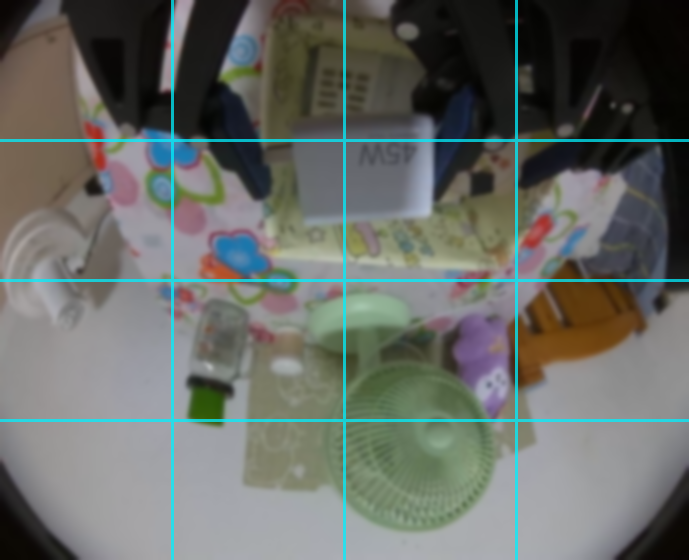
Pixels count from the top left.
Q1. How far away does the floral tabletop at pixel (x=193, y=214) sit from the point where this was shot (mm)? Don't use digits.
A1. Two hundred fifty-eight millimetres

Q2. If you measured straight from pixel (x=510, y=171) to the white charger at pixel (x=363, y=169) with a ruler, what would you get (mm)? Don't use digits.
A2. One hundred eight millimetres

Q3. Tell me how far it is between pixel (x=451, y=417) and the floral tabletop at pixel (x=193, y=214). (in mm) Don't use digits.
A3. Three hundred sixty millimetres

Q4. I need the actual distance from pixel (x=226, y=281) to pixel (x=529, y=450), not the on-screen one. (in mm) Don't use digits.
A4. Six hundred seventy millimetres

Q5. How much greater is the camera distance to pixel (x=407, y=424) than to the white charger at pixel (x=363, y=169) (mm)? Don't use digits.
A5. One hundred twenty-seven millimetres

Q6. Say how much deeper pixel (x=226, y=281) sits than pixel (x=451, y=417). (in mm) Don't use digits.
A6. One hundred six millimetres

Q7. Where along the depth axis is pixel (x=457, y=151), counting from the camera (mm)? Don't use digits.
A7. Seventy-eight millimetres

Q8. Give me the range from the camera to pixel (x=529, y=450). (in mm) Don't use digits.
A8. Three hundred fifty-seven millimetres

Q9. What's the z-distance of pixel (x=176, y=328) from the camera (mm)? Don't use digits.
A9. Four hundred forty millimetres

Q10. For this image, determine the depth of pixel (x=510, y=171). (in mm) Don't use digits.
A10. One hundred thirty-seven millimetres

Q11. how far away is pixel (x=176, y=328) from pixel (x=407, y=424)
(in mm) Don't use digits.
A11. Four hundred fifty-five millimetres

